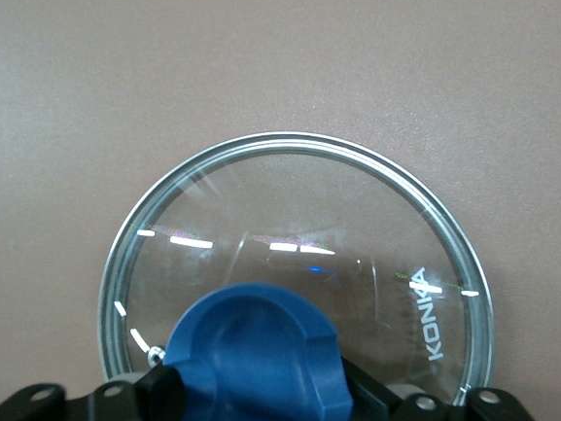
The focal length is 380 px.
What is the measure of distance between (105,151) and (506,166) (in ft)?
0.597

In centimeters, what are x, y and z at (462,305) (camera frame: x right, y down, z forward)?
(7.5, 4.0, 15.4)

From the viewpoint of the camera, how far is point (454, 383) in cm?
15.4

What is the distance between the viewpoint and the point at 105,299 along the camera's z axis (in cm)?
17.8

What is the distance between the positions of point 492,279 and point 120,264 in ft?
0.542

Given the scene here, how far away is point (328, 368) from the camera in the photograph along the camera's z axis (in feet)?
0.366

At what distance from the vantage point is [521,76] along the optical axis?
6.01 inches

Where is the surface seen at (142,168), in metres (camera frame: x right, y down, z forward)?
(-0.066, -0.020, 0.181)

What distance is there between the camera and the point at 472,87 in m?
0.156

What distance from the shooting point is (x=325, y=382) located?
11.0 centimetres

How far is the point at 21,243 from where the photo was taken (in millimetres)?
192

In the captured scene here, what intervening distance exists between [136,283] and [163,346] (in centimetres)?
3.2

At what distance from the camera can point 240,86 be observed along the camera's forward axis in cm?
17.3

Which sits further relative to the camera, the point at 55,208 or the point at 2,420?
the point at 55,208

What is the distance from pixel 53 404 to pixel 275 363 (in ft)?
0.201

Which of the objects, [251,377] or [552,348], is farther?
[552,348]

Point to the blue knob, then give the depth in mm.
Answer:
(254,362), 118 mm

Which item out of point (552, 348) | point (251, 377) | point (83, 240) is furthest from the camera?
point (83, 240)
